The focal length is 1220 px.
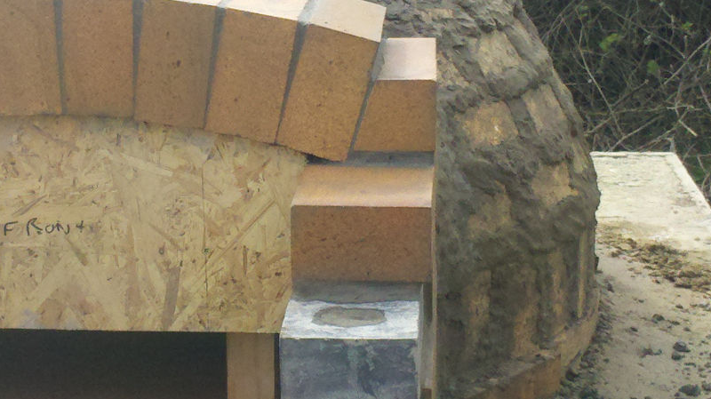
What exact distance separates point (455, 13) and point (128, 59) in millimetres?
1340

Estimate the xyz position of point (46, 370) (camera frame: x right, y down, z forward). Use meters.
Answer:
(-0.81, 0.45, 3.18)

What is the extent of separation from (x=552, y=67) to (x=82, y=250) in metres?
1.86

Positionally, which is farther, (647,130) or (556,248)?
(647,130)

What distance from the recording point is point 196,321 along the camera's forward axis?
2.54 meters

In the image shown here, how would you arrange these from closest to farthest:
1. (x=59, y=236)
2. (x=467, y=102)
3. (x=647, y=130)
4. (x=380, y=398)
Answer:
1. (x=380, y=398)
2. (x=59, y=236)
3. (x=467, y=102)
4. (x=647, y=130)

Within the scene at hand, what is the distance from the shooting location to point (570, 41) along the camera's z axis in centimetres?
771

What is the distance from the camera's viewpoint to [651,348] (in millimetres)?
3849

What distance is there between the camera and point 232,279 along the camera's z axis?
8.21ft

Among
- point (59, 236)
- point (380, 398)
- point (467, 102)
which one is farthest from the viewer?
point (467, 102)

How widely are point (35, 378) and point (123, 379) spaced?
0.23 m

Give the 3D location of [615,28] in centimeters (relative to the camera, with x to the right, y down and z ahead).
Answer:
(159, -106, 768)

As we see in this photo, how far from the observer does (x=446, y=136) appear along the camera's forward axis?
324 centimetres

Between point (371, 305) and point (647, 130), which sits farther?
point (647, 130)

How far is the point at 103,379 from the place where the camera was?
314cm

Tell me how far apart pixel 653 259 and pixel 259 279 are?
2.45 metres

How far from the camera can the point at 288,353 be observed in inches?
79.6

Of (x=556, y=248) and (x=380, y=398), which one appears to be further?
(x=556, y=248)

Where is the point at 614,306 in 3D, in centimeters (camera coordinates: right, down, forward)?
(85, 35, 415)

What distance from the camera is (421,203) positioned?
219 cm

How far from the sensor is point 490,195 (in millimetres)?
3314

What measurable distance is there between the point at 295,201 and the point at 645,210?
320cm

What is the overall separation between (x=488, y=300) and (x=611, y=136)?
4.41m
